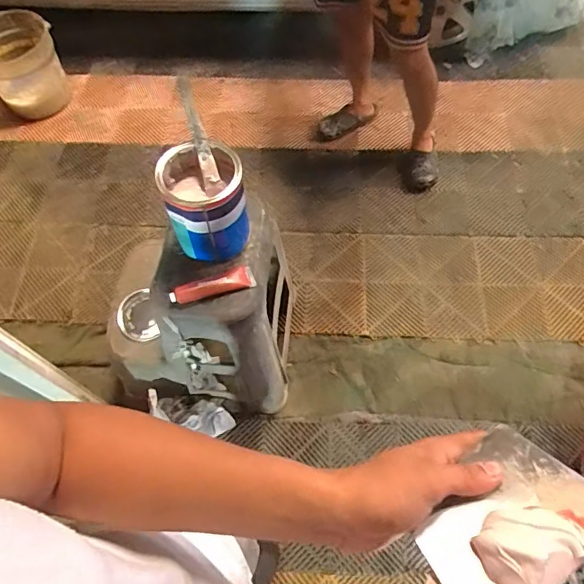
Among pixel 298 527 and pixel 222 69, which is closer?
pixel 298 527

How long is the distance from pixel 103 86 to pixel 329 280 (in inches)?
48.53

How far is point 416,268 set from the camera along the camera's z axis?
68.69 inches

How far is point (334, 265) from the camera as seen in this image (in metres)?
1.738

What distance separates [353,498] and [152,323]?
1077 millimetres

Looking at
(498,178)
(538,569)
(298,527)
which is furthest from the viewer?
(498,178)

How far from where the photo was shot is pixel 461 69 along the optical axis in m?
2.225

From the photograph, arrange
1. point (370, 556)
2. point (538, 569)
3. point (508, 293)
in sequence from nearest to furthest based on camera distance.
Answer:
point (538, 569)
point (370, 556)
point (508, 293)

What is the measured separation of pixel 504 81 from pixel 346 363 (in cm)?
144.6

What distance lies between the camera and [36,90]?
6.352ft

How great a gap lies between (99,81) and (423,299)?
1.561 m

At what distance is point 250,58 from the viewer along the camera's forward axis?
2138 millimetres

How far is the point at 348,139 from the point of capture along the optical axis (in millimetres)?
2023

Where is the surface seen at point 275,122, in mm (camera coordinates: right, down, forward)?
(-65, -684, 2021)

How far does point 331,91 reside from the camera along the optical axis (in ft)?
6.917

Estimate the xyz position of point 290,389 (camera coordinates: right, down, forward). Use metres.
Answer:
(-0.003, 0.308, 1.577)

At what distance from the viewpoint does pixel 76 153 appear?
1941 mm

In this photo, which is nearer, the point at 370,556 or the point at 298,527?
the point at 298,527

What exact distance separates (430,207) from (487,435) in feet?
5.002

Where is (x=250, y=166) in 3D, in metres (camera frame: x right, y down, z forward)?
(-0.163, -0.497, 1.981)

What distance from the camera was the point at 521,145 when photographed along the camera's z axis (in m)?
1.953

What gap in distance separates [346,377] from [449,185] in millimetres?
847

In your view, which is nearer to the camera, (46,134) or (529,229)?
(529,229)
